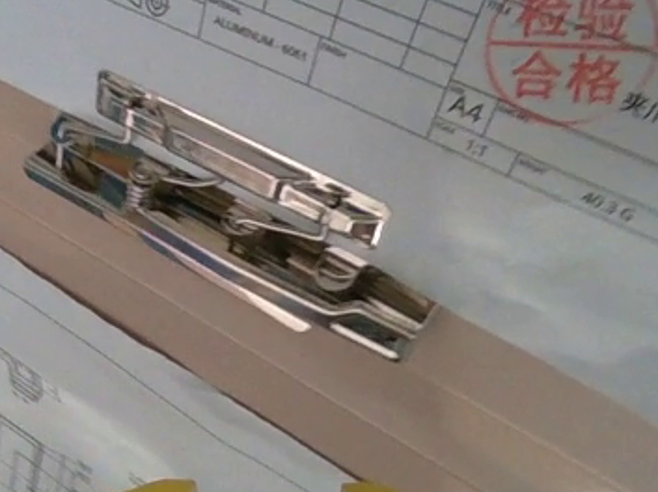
Question: How far does the metal clip at (226, 235) sit from the red stamp at (580, 40)? In millimetres, please. A rough figure will do. Digits only.
Answer: 81

Question: What's the distance from my viewpoint to the red stamp at (580, 40)? In millimetres, please. A rough figure will do. Digits only.
Answer: 118

Question: What's the range from the camera to the spot at (280, 233)? In millimetres, please. A rough figure will do. Digits only.
Answer: 156

Question: Which of these two is further from the camera: the metal clip at (226, 235), the spot at (394, 88)?
Answer: metal clip at (226, 235)

Question: Depth reading at the spot at (226, 183)? In millimetres, please. A rough figure will do. Digits only.
Answer: 157

Question: What's the distance from my viewpoint to the spot at (123, 245)? In millimetres, please. A rough figure will do. Digits only.
Answer: 177

Question: i need the depth for the spot at (178, 407)
In millimetres, please. A rough figure will do. Digits only.
Answer: 194

Question: Which is nearer to us in this shot, the spot at (526, 330) or the spot at (429, 463)?
Answer: spot at (526, 330)

